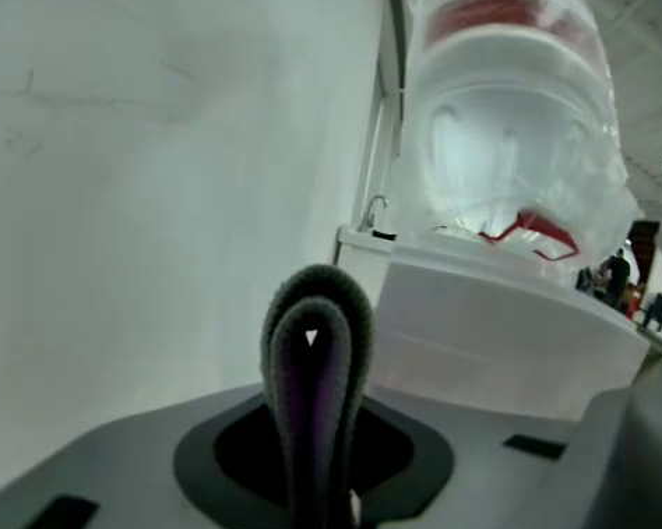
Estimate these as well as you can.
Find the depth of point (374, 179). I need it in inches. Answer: 99.4 inches
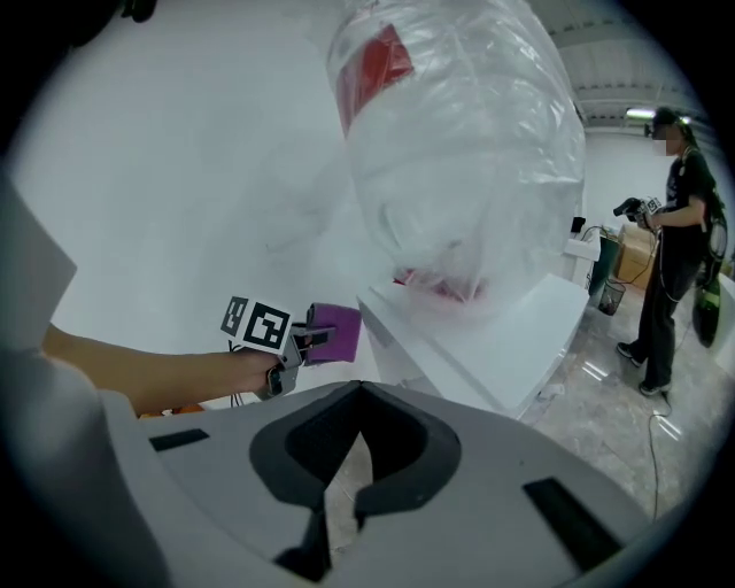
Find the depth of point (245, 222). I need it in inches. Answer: 16.0 inches
